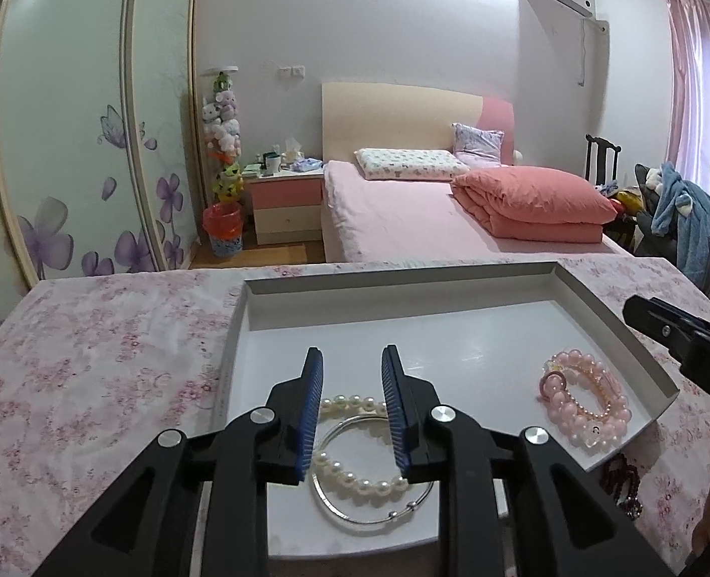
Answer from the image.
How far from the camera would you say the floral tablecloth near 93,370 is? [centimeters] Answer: 18.9cm.
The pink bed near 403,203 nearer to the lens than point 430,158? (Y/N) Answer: Y.
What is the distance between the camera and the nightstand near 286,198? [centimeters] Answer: 180.4cm.
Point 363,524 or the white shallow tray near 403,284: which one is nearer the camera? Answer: Point 363,524.
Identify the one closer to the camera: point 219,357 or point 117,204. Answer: Point 219,357.
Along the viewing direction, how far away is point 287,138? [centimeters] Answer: 180.7cm.
